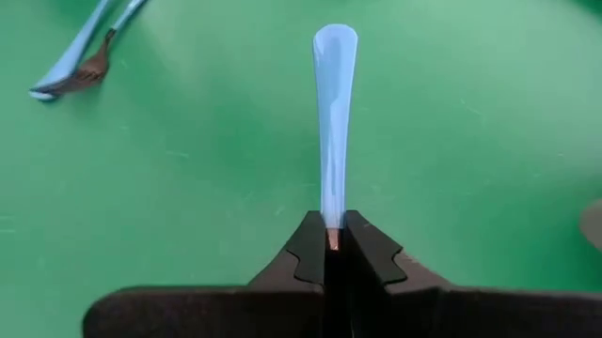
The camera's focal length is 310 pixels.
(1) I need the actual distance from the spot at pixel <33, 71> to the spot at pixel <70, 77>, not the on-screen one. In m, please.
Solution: 0.037 metres
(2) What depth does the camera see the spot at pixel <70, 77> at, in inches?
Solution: 8.9 inches or so.
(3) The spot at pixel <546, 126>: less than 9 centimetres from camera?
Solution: No.
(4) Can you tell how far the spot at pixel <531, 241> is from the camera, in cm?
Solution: It's about 17.3 centimetres away.
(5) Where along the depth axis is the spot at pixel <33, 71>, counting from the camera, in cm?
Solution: Looks like 23.4 centimetres.
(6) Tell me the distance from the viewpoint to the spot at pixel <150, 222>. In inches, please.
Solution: Close to 7.2 inches.
